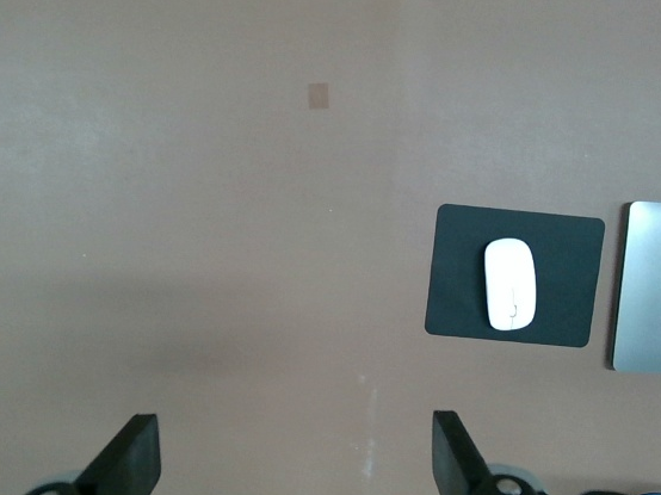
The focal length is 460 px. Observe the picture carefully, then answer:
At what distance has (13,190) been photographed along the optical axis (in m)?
0.56

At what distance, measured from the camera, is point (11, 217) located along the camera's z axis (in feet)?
1.83

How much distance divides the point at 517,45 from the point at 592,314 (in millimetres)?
340

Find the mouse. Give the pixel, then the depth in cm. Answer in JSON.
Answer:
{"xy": [511, 284], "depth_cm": 54.5}

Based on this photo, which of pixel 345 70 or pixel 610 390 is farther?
pixel 610 390

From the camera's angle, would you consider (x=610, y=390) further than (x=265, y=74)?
Yes

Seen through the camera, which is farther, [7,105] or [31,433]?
[31,433]

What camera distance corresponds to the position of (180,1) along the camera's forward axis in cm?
53.5

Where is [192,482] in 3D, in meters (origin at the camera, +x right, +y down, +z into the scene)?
(-0.178, 0.303, 0.592)

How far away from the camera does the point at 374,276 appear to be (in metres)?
0.57

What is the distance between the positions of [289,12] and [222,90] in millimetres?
119

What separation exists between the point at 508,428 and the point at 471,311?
161 millimetres

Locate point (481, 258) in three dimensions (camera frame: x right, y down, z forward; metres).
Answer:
(0.185, 0.013, 0.568)

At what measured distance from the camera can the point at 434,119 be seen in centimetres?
55.0

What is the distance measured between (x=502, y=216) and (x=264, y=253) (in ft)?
0.96

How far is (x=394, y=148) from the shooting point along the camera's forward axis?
0.55 metres

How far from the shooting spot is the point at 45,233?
22.07 inches

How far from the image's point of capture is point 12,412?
0.58 metres
